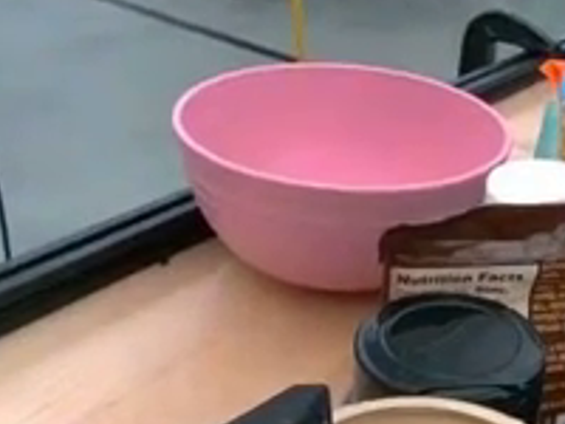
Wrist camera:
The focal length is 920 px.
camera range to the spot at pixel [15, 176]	259.3 cm
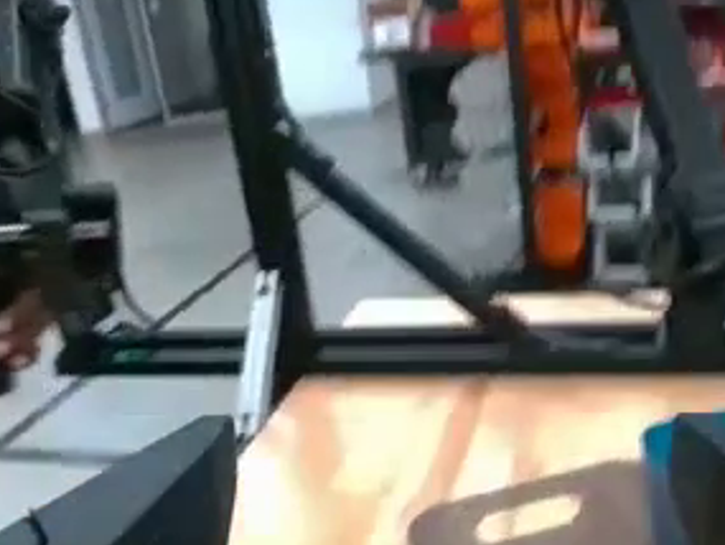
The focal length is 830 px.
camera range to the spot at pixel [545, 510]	43.2 cm
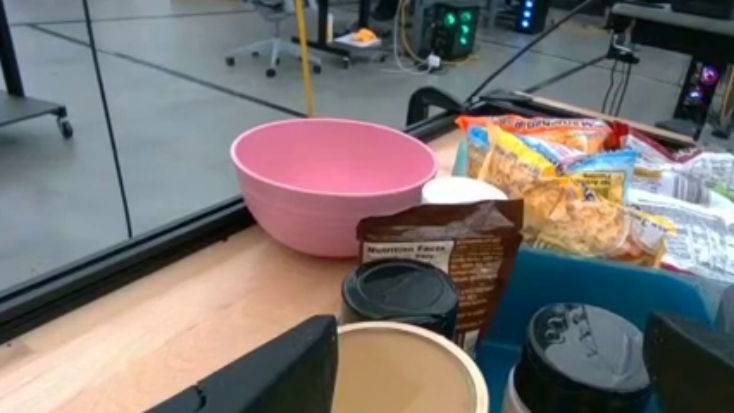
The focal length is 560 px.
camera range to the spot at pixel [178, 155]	285.0 cm
